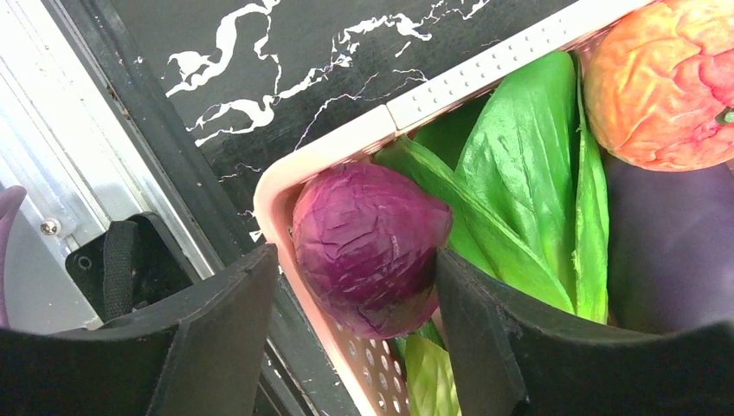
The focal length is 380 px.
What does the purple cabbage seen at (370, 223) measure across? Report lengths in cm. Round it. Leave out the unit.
5
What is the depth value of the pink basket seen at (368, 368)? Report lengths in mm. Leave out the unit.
165
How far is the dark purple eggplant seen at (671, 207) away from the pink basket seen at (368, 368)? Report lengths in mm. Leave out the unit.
150
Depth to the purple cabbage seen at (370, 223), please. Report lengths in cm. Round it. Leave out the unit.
13
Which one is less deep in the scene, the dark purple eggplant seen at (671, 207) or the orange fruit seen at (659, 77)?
orange fruit
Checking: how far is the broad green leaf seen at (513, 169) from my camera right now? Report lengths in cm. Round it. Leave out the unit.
15
